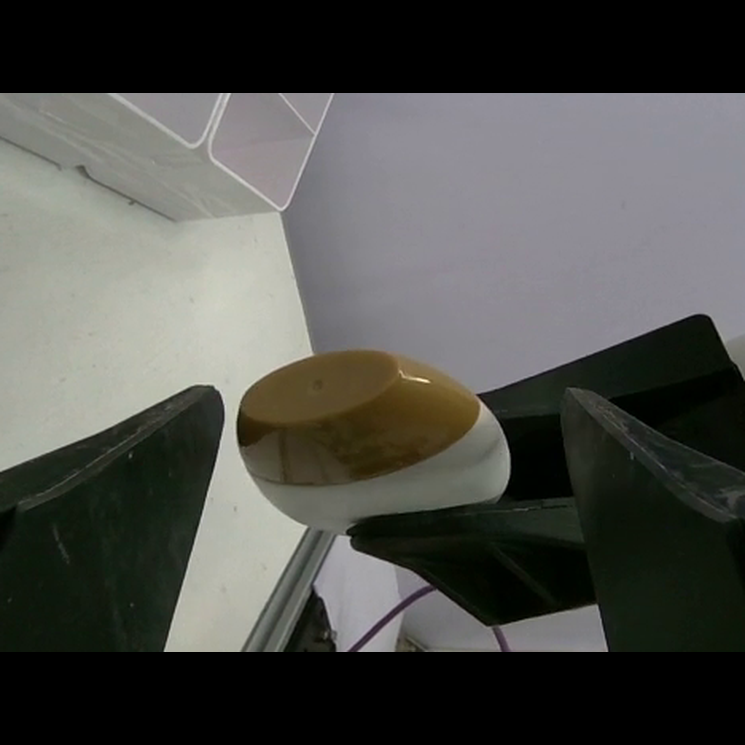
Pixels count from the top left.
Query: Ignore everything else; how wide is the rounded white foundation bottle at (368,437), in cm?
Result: 5.7 centimeters
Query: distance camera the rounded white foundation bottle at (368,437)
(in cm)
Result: 13.0 centimeters
